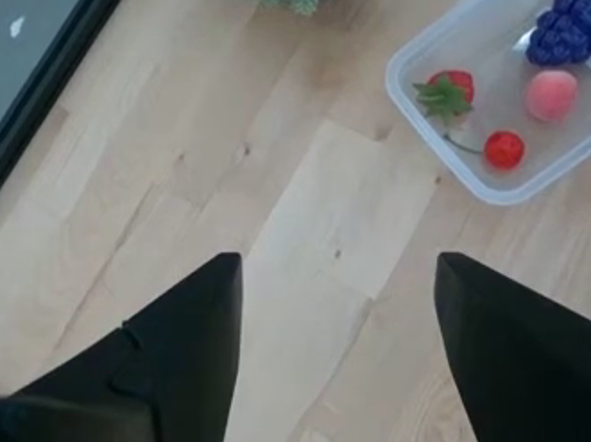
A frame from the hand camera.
Q1. To shift a digital zoom from framing the peach-coloured ball to framing the small strawberry at pixel (448, 90), which horizontal direction must the view pan in the image, left or right?
A1. left

Q2. If the peach-coloured ball is struck on the side facing away from the small strawberry at pixel (448, 90), which way does it get knocked from the camera's view, left or right?
A2. left

Q3. If the gripper must move away from the red cherry at pixel (504, 144), should it shift left or right in this view?
A3. left

Q4. Turn this picture through a half turn: is the red cherry at pixel (504, 144) then on the left or right of it?
A4. left

